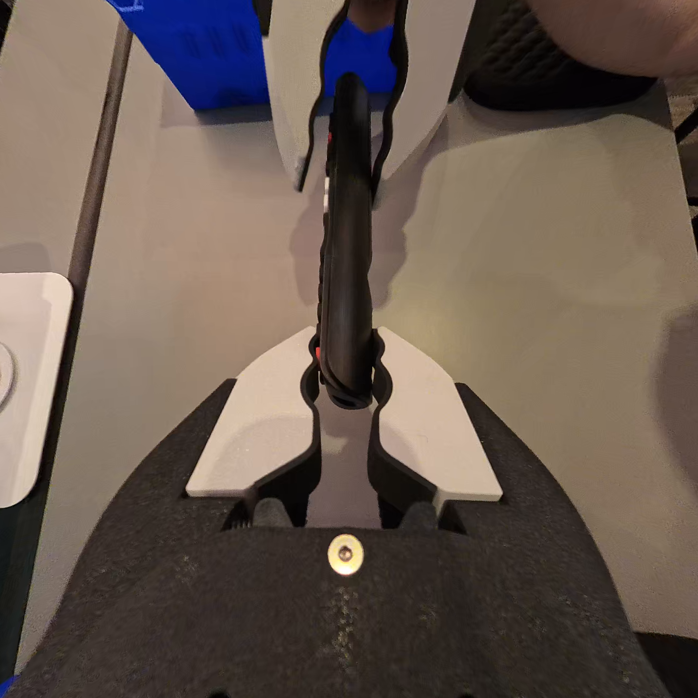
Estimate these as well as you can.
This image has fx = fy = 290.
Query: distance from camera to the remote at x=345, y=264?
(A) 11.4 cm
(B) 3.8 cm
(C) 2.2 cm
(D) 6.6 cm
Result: (A) 11.4 cm
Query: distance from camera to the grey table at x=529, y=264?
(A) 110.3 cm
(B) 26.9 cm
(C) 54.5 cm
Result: (B) 26.9 cm
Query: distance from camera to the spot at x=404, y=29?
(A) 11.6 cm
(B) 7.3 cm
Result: (A) 11.6 cm
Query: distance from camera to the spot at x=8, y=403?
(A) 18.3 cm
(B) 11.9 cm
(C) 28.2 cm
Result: (C) 28.2 cm
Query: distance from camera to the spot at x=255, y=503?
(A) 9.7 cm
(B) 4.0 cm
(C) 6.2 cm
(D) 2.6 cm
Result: (C) 6.2 cm
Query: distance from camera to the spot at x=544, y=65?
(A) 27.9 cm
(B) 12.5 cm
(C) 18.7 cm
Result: (A) 27.9 cm
